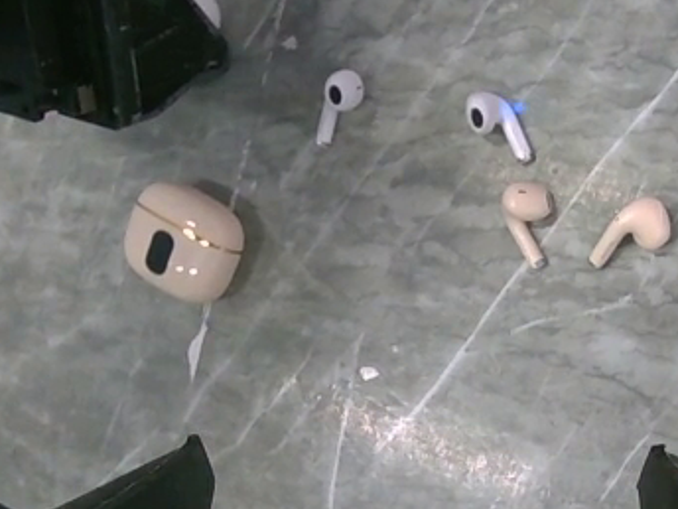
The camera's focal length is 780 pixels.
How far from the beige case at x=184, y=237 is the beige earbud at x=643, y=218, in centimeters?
18.5 centimeters
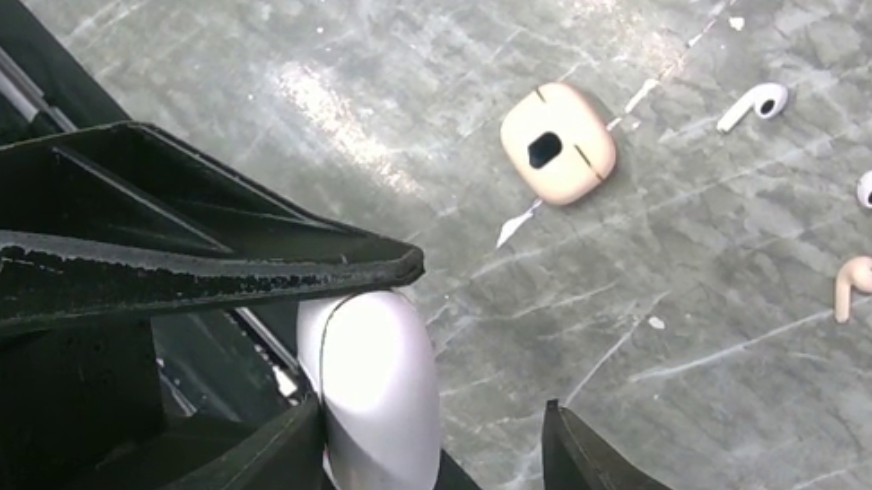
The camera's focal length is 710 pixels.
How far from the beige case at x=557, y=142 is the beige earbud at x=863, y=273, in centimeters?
14.9 centimeters
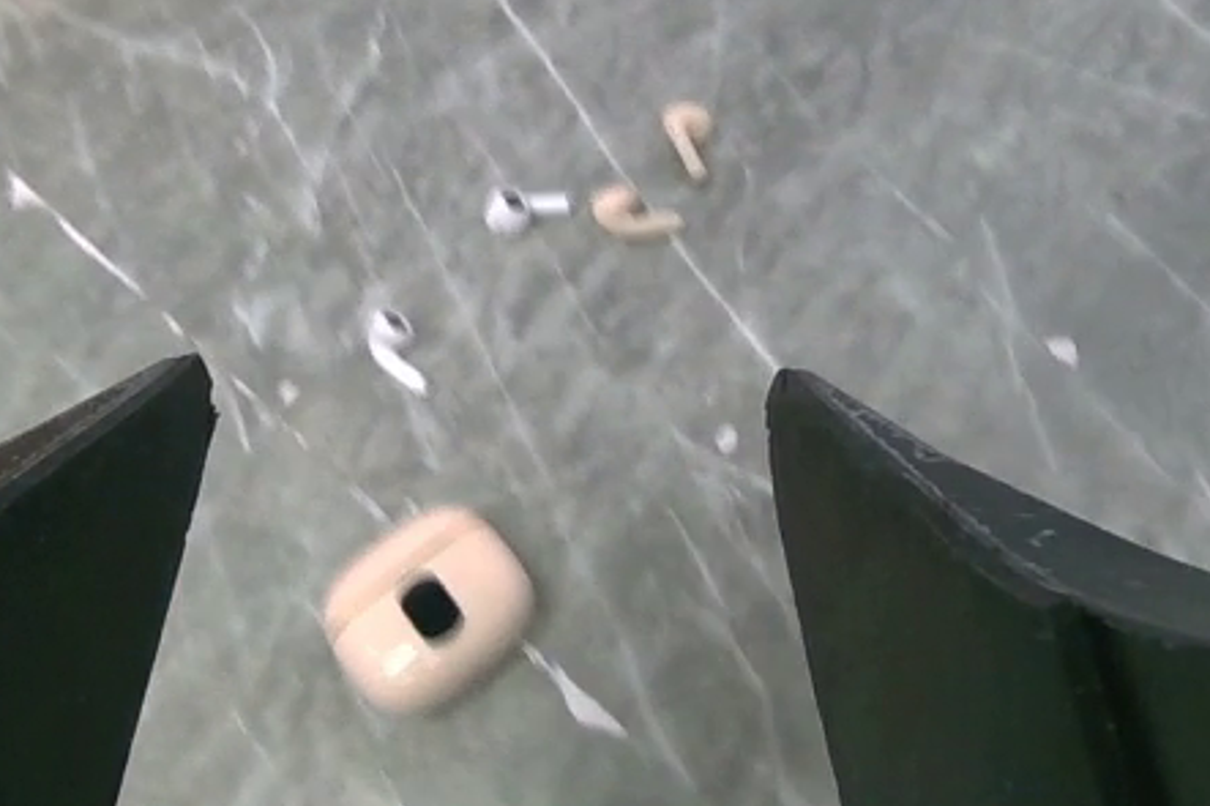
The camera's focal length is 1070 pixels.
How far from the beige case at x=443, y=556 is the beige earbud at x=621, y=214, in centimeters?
13.8 centimeters
